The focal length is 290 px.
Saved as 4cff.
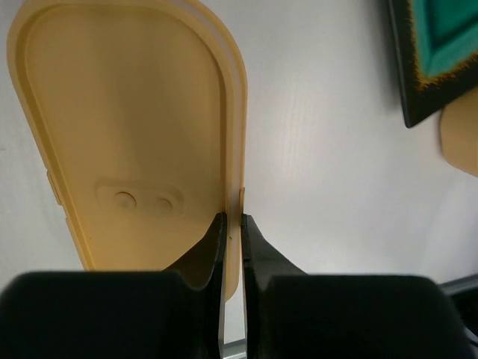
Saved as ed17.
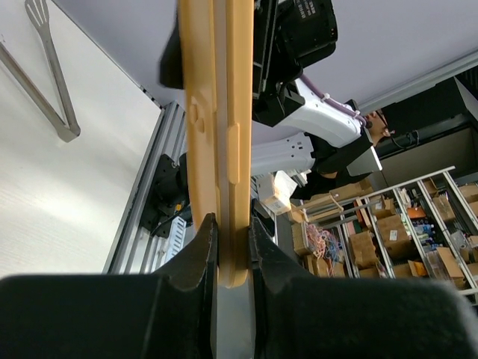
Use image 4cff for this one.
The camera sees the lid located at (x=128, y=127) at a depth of 12.9 centimetres.
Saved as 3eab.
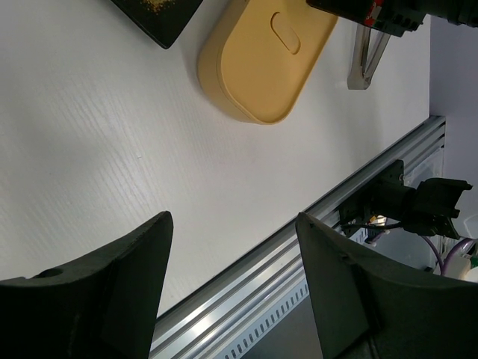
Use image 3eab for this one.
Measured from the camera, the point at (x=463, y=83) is 61.7 centimetres away.
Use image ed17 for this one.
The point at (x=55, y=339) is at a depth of 3.0 centimetres.
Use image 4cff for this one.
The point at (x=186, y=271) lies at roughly 7.6 centimetres from the camera.
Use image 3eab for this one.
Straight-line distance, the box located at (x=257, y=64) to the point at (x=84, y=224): 21.7 centimetres.
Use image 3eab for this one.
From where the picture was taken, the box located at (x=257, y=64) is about 27.7 centimetres away.
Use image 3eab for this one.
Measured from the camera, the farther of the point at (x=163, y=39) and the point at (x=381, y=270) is the point at (x=163, y=39).
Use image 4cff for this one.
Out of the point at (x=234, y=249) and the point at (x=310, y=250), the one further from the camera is the point at (x=310, y=250).
